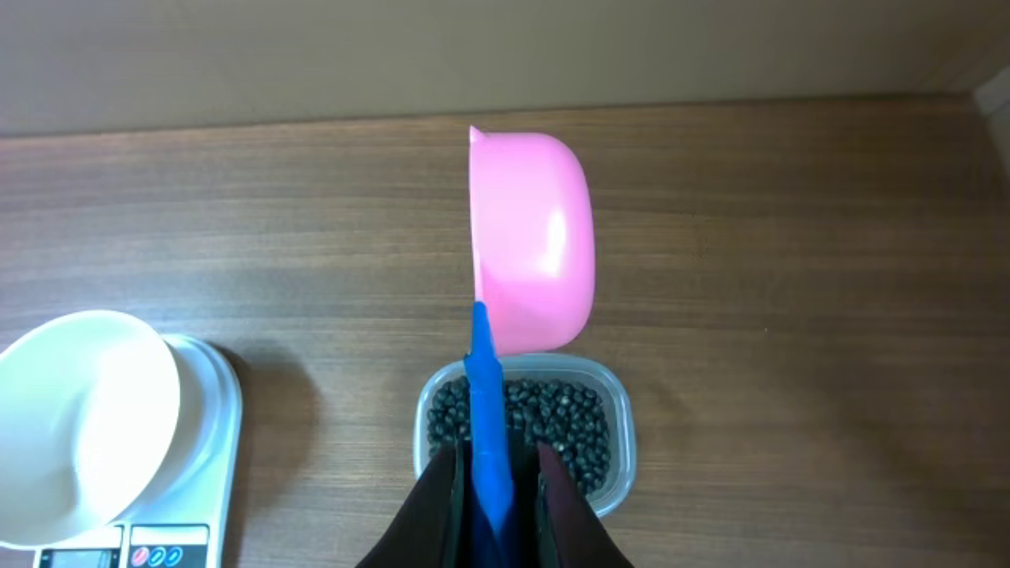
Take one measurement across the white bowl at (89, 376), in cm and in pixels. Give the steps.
True span ≈ 16.4 cm
Opposite edges: (89, 311), (89, 529)
Apparent span = 529 − 311 = 218 px
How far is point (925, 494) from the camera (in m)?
0.410
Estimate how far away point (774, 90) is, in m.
0.540
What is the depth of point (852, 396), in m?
0.440
